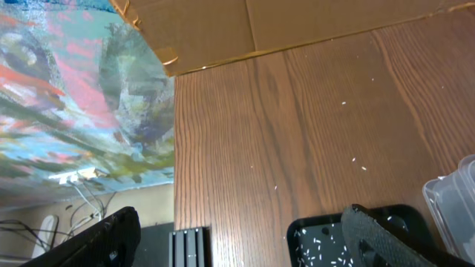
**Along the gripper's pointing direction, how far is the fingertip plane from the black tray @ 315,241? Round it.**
about 19 centimetres

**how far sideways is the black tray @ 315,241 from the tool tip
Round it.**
12 centimetres right

